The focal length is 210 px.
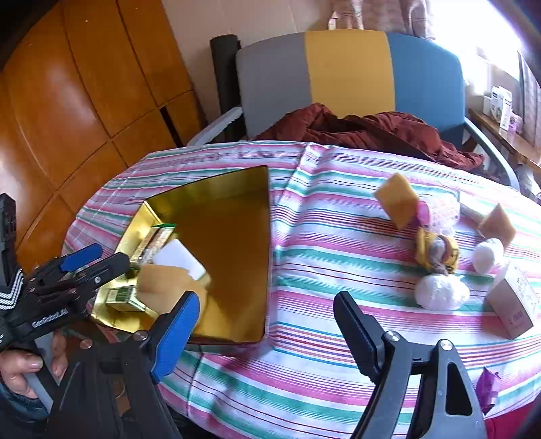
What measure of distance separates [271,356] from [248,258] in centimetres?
13.6

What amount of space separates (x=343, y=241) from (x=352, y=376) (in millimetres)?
171

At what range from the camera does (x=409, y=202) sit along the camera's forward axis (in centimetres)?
23.3

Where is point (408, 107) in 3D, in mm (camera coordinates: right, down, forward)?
(612, -550, 605)

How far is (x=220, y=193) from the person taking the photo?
0.379m

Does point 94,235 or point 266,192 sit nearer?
point 266,192

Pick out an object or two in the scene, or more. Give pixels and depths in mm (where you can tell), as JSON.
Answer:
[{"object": "maroon cloth", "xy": [365, 128], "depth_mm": 463}, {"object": "gold tin tray", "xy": [237, 182], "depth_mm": 360}, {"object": "tan sponge", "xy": [166, 284], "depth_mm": 181}, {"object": "white block", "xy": [179, 258], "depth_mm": 286}, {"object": "purple scrap", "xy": [489, 388]}, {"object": "green box", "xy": [122, 299], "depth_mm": 243}]

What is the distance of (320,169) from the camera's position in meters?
0.389

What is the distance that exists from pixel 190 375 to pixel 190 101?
5.056 feet

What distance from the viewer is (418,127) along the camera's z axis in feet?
1.286

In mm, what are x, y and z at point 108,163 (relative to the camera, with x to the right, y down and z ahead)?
(-792, -362, 777)

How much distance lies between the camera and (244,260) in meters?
0.285

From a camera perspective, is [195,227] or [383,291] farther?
[195,227]

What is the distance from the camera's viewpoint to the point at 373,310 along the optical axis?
198 millimetres

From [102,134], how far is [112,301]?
94.0 centimetres

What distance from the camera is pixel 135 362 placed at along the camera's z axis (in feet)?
0.177

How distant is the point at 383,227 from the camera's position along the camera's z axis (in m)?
0.267

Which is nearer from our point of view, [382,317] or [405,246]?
[382,317]
